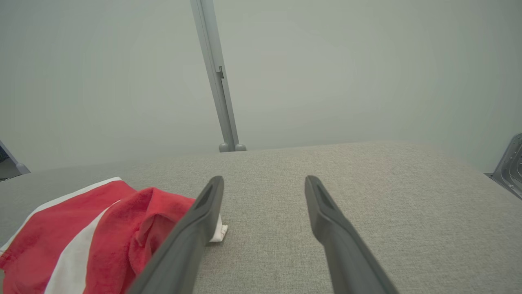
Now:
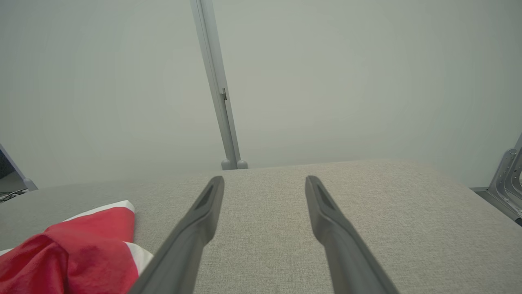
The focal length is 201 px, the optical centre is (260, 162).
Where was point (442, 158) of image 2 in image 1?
[447, 143]
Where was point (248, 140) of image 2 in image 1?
[247, 122]
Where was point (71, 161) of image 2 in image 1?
[64, 145]
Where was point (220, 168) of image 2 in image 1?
[217, 150]
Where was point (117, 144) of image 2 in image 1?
[110, 127]
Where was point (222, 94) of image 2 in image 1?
[219, 72]
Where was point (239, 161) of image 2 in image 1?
[238, 145]
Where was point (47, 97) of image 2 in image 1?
[35, 77]
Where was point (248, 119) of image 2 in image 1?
[247, 100]
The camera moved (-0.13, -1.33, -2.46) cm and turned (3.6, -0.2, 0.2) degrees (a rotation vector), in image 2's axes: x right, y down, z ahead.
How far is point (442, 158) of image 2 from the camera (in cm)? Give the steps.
In image 1: (447, 143)
Lens distortion: too large to triangulate
Estimated depth ≈ 70.3 cm
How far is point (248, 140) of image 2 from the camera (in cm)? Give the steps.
In image 1: (247, 122)
Lens distortion: small
Corrected for the turn = (247, 122) rotated by (-3.6, 0.2, -0.2) degrees = (248, 135)
Disparity in y = 135 − 140 = -5 px, too small to triangulate
Estimated depth ≈ 73.1 cm
